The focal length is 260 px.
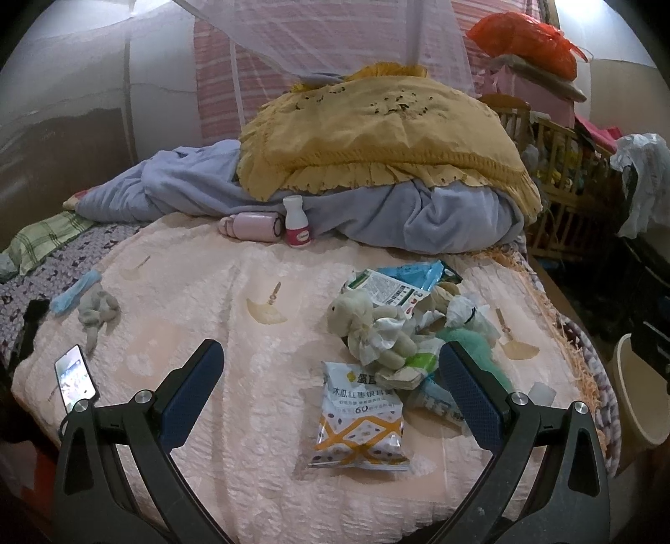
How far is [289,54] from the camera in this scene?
1.508 feet

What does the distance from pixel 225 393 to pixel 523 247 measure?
616mm

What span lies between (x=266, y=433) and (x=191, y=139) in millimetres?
1827

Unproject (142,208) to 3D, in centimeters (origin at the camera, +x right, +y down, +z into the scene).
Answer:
(-65.3, -22.5, 69.8)

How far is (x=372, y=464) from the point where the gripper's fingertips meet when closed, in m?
0.146

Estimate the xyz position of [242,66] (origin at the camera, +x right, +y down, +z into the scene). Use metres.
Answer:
(-0.518, -1.211, 1.084)

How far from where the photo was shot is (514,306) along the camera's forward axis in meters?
0.344

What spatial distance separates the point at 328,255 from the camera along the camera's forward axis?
1.673 feet

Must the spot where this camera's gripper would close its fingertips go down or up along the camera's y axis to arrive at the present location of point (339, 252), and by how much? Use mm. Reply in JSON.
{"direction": "up", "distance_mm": 75}

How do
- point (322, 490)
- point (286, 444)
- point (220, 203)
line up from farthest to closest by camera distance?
1. point (220, 203)
2. point (286, 444)
3. point (322, 490)

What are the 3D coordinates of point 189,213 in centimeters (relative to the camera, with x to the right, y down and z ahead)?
(-41.6, -17.6, 66.6)

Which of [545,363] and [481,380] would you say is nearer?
[481,380]

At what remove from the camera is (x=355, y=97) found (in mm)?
486

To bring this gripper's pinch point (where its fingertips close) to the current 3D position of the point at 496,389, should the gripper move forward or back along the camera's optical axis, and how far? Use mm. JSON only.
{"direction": "back", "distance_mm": 61}

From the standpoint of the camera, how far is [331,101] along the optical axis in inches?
19.68

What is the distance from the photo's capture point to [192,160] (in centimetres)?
81.0

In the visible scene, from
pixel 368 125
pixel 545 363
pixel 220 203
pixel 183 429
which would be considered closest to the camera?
pixel 183 429

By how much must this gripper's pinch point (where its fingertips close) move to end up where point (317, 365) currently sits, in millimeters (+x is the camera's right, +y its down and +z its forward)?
(-17, 80, 180)

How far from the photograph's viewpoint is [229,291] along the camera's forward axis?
42.5cm

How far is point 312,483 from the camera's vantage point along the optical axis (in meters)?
0.179

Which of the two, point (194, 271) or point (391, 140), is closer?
point (391, 140)

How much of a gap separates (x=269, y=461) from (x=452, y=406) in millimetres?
188

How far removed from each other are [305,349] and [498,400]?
0.290 meters

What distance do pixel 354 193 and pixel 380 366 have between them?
0.329 metres

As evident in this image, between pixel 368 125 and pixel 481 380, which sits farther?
pixel 368 125

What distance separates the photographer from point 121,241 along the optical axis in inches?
24.78

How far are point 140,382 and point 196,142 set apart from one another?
168.6 centimetres
